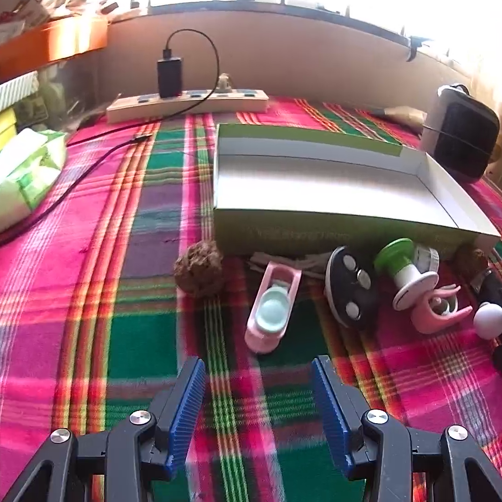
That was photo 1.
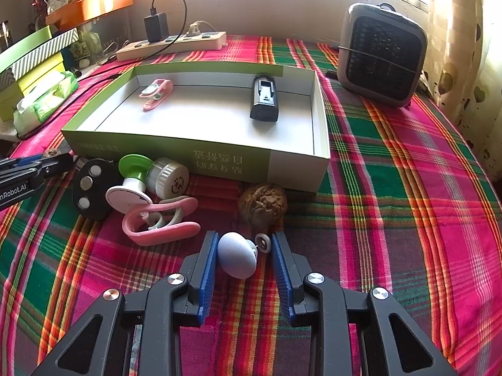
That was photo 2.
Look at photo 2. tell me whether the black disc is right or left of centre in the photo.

Left

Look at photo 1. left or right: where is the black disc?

Right

